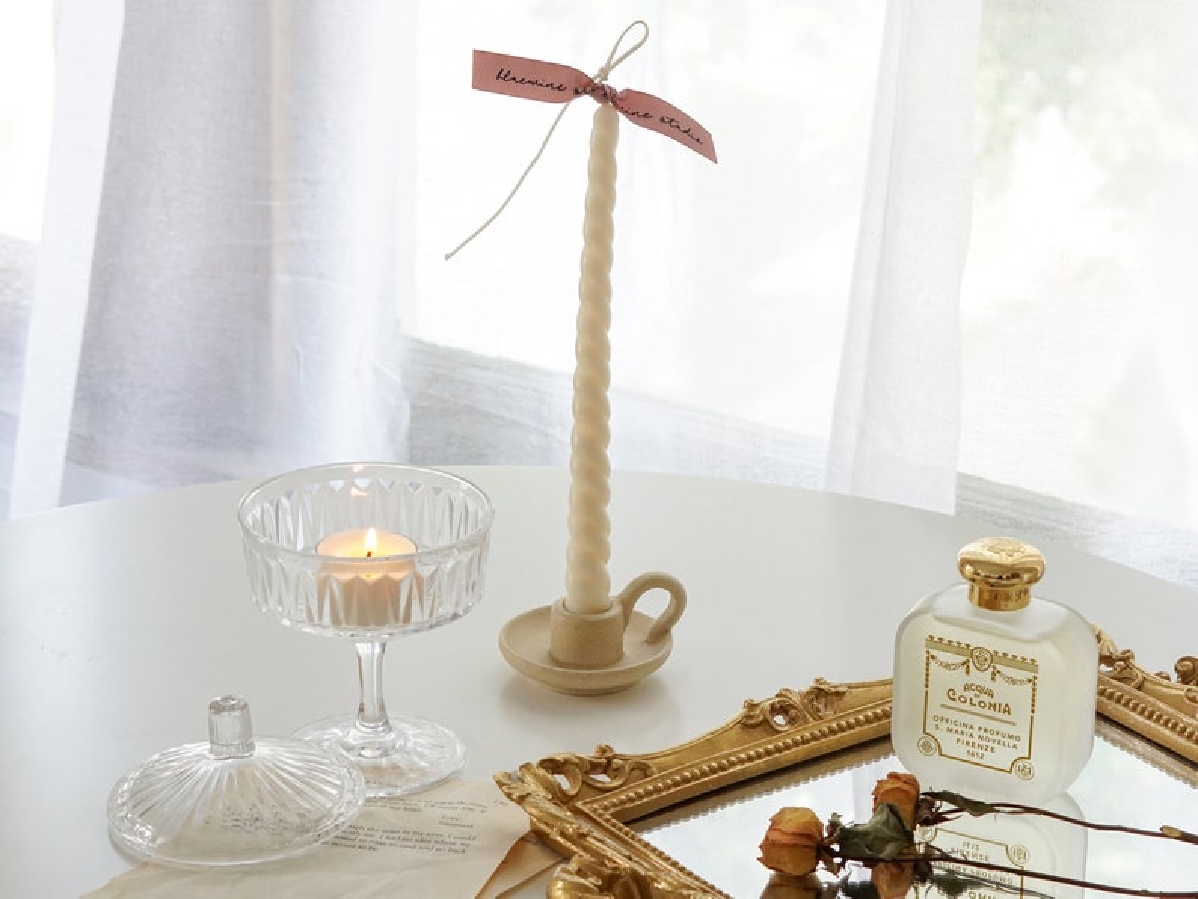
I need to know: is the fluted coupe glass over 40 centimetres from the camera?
yes
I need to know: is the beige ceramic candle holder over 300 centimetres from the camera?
no
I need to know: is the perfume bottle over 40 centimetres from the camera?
yes
